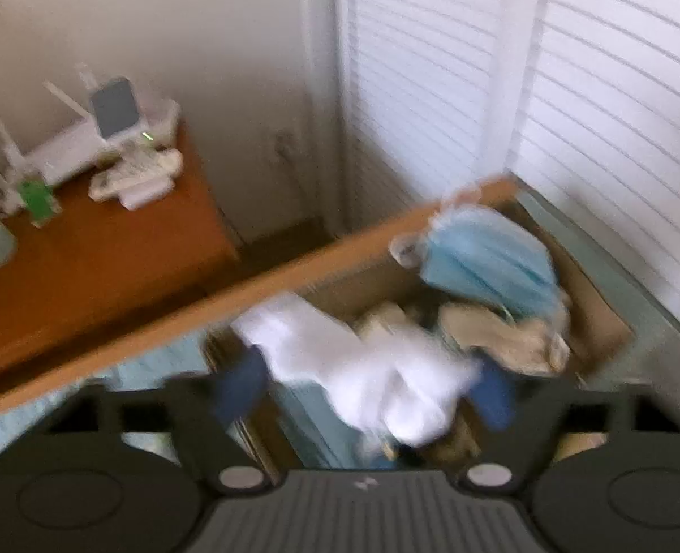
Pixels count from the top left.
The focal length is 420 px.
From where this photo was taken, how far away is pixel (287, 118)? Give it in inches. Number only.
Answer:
32.9
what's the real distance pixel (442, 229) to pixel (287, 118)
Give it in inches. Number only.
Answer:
27.3
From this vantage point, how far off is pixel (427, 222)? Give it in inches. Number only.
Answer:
14.4
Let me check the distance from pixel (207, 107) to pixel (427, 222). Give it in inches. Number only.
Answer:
22.2
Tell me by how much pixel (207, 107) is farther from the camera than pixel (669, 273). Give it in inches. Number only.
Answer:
17.5
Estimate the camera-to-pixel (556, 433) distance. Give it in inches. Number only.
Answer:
2.8
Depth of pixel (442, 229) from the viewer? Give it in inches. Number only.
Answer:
9.3
